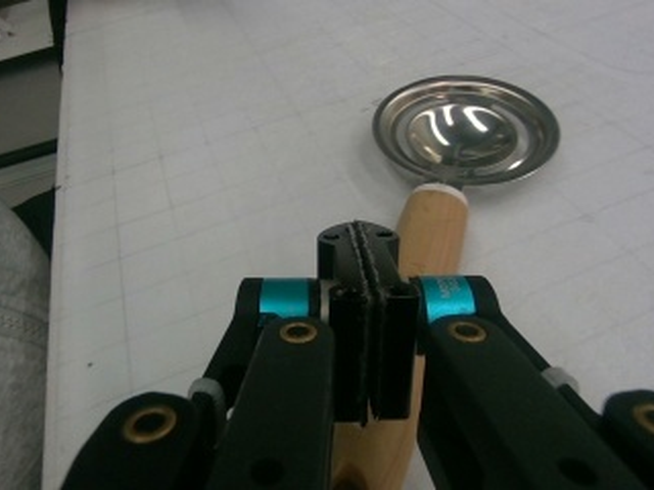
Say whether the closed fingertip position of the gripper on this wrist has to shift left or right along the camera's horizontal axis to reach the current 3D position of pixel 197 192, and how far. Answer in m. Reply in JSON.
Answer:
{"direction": "left", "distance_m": 0.061}

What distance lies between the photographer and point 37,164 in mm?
1363

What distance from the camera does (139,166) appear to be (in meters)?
0.210

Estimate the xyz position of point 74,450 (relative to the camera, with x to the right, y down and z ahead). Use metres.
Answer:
(-0.072, 0.059, 0.123)

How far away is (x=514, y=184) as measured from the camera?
0.575 feet

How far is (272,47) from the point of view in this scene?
0.910 ft

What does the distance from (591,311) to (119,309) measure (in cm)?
15.5

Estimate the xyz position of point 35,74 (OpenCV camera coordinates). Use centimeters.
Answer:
(-121.9, -71.5, 179.2)

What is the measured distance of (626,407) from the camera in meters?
0.055

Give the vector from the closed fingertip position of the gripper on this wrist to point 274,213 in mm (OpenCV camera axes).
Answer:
(-25, -19, 67)

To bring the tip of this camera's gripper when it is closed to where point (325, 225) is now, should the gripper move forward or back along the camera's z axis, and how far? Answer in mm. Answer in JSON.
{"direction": "forward", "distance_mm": 60}

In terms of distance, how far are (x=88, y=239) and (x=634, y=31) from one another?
11.63 inches

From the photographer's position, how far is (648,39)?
0.237 meters

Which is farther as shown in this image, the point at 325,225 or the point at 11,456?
the point at 11,456

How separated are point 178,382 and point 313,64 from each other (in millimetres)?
198

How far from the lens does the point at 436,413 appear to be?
70 millimetres

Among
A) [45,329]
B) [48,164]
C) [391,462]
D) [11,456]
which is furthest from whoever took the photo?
[48,164]

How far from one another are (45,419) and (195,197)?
10.0 cm

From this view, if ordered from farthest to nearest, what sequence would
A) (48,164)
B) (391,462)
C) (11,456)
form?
(48,164) → (11,456) → (391,462)

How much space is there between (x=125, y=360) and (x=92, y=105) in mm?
182

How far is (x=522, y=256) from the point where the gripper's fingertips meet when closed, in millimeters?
74

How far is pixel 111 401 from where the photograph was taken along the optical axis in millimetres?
133

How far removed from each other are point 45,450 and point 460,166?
0.555ft

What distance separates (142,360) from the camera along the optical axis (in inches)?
5.54

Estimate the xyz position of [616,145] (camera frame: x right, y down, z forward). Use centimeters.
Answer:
(11.7, -4.0, 18.4)
